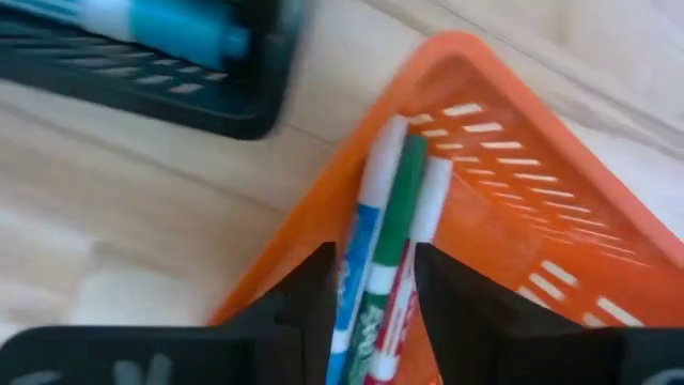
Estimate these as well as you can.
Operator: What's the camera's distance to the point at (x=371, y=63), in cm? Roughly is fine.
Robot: approximately 12 centimeters
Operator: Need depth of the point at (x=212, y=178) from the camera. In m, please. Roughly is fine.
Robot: approximately 0.12 meters
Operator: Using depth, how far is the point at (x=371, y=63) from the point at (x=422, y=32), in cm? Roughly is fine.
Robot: approximately 2 centimeters
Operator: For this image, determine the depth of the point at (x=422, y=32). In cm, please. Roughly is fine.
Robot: approximately 12 centimeters
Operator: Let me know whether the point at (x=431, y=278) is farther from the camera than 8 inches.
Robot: no
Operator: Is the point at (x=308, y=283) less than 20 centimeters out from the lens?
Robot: yes
